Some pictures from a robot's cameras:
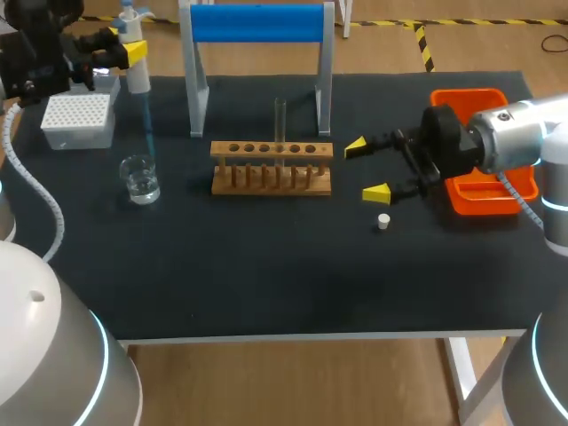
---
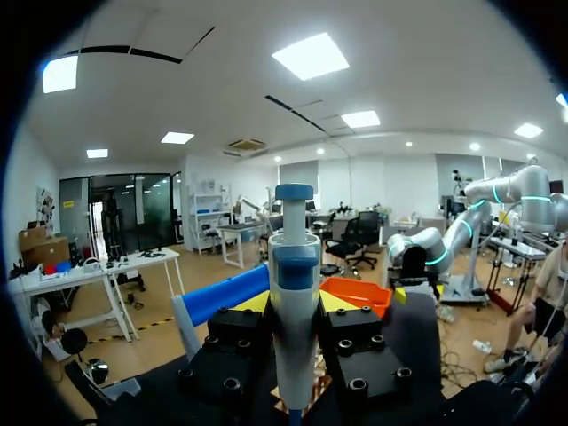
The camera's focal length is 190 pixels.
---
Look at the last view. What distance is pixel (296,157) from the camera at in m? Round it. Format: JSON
{"result_m": 5.5}
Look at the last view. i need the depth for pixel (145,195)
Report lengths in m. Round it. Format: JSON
{"result_m": 4.3}
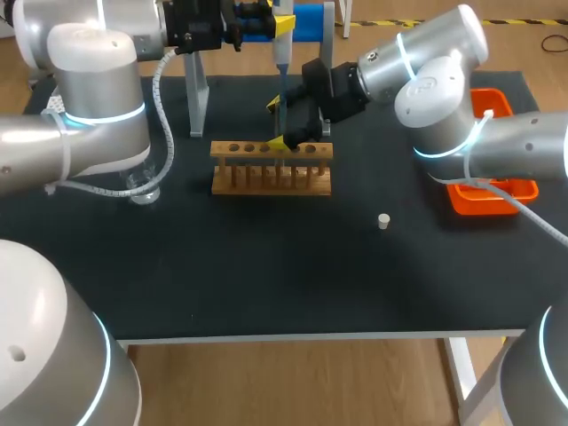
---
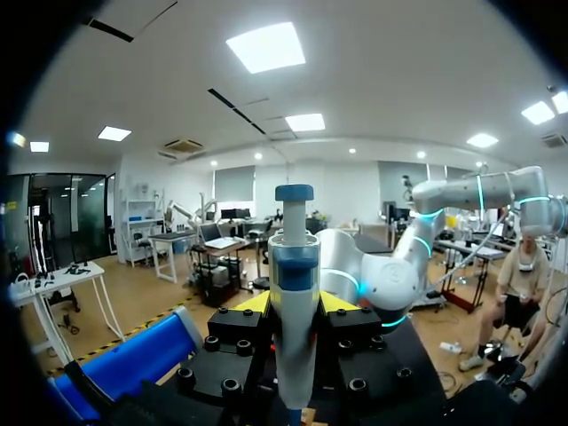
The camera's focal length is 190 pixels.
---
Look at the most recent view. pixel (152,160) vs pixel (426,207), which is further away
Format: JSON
{"result": "pixel (152,160)"}
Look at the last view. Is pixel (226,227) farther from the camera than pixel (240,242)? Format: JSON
{"result": true}
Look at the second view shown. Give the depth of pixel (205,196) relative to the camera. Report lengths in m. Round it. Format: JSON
{"result_m": 4.5}
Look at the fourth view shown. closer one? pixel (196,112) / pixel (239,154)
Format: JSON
{"result": "pixel (196,112)"}
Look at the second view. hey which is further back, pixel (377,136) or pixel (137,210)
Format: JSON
{"result": "pixel (137,210)"}
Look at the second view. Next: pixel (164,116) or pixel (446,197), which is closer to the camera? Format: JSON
{"result": "pixel (164,116)"}
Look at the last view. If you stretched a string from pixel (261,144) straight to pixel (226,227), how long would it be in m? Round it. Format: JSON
{"result_m": 2.7}
